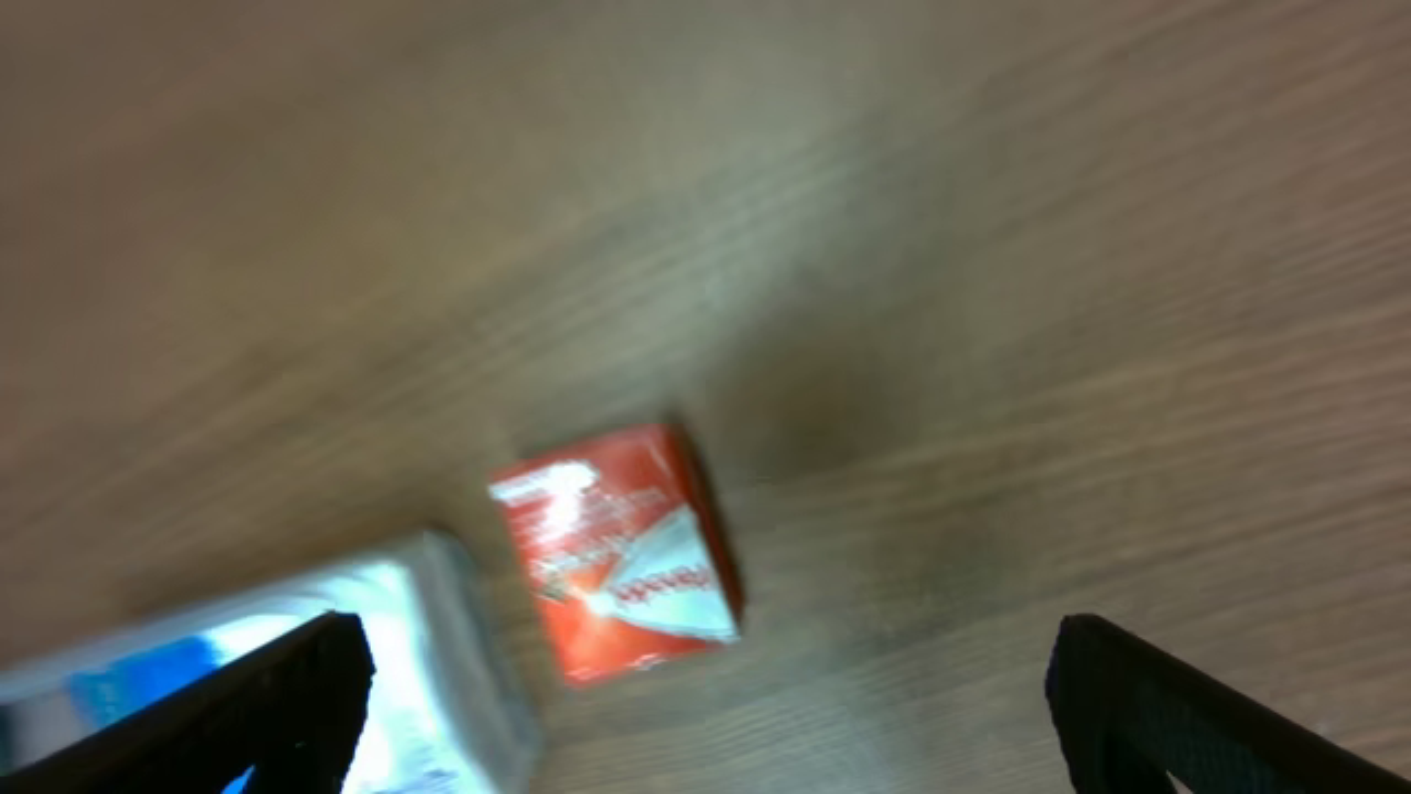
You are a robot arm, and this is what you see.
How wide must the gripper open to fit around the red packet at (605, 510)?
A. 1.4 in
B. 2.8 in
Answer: B
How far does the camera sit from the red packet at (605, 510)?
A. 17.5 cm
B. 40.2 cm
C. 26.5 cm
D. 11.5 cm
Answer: C
